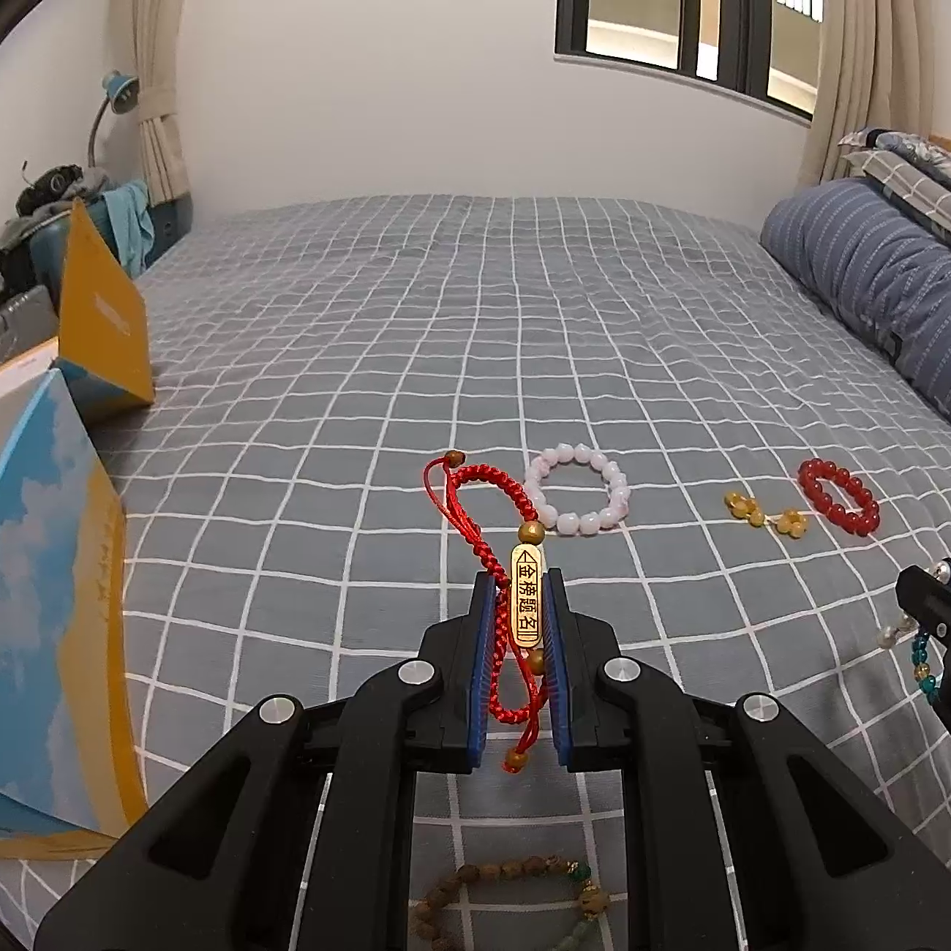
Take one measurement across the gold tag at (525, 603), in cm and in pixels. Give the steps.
True size: about 2.9 cm
Edge pixels: (525, 648), (527, 544)
Apparent size = sqrt((527 - 525)^2 + (648 - 544)^2) = 104 px
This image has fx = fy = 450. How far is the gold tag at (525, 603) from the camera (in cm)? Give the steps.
Depth = focal length * true size / apparent size = 450 * 2.9 / 104 = 12.5 cm
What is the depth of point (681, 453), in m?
0.308
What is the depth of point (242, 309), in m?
0.527
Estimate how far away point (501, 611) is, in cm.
12.3
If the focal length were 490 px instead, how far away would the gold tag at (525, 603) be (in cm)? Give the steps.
Depth = focal length * true size / apparent size = 490 * 2.9 / 104 = 13.7 cm
